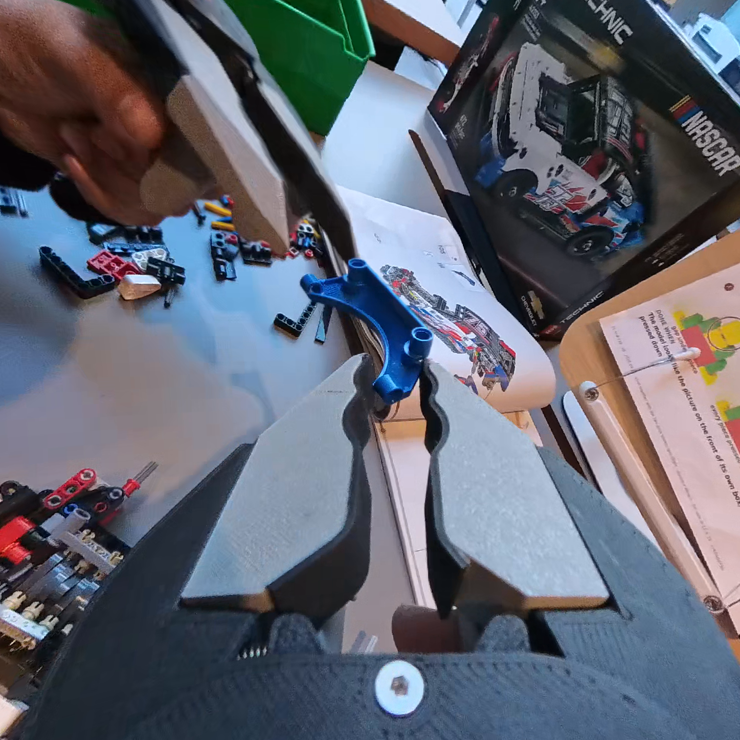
Operator: Which is at less depth: the spot at pixel 212,683 or the spot at pixel 333,518?
A. the spot at pixel 212,683
B. the spot at pixel 333,518
Robot: A.
Operator: From the camera, how far is the spot at pixel 21,53?
A. 19.7 centimeters
B. 39.3 centimeters
Robot: A.
Operator: depth of the spot at pixel 273,211
A. 16.4 centimeters
B. 71.9 centimeters
C. 34.3 centimeters
Robot: A.
Operator: Need to know how much deeper the spot at pixel 107,456 is than the spot at pixel 497,546.
A. 17.3 centimeters
B. 11.1 centimeters
Robot: A.
Operator: How far is the spot at pixel 206,428 from where the picture was taken?
A. 27.4 centimeters
B. 39.0 centimeters
C. 19.2 centimeters
Robot: A.
